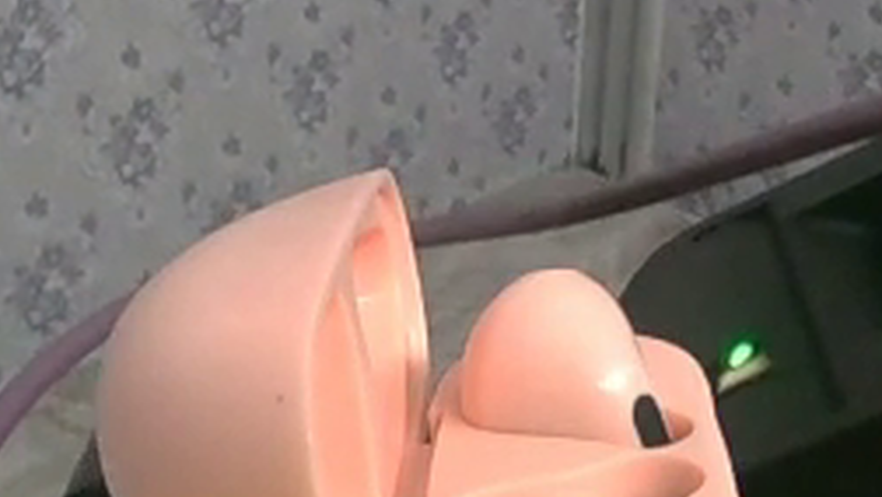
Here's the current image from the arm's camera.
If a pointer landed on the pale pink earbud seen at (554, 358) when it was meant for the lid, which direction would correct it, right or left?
Left.
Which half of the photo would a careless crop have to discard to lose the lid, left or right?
Left.
